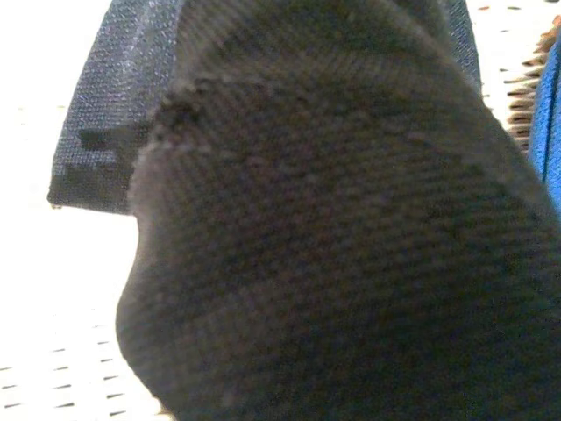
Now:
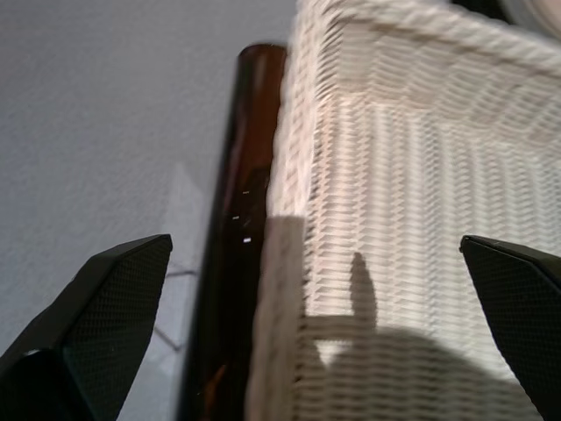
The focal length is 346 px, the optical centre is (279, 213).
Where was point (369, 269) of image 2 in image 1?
out of view
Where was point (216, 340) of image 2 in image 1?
out of view
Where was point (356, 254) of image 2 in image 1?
out of view
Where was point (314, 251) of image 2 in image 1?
out of view
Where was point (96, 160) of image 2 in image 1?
out of view
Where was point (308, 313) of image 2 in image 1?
out of view
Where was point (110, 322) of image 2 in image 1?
on the gripper
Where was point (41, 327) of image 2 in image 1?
on the gripper
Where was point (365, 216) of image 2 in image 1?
out of view
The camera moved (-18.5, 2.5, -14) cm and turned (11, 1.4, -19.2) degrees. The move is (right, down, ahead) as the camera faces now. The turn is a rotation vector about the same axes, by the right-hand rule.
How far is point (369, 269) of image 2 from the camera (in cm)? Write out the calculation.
Same point in image 1: out of view, so can't triangulate
Depth by eye ≈ 20.9 cm
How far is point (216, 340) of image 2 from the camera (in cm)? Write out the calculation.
Same point in image 1: out of view, so can't triangulate
Depth by eye ≈ 18.2 cm
